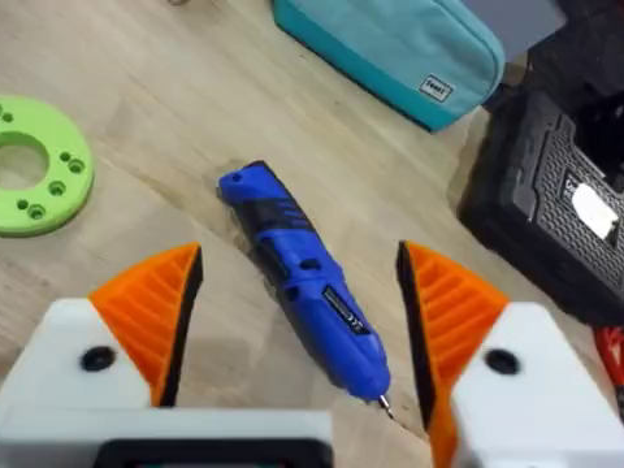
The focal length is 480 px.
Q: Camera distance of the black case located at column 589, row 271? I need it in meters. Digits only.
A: 0.469
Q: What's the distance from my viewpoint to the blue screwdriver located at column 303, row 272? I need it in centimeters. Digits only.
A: 33.7
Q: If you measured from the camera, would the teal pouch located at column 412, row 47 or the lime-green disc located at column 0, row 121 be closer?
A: lime-green disc
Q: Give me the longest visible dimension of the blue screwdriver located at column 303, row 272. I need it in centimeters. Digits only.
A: 19.5
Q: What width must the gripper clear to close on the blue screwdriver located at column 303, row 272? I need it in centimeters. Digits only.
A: 4.7
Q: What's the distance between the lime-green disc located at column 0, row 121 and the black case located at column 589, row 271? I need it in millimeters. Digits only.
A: 518
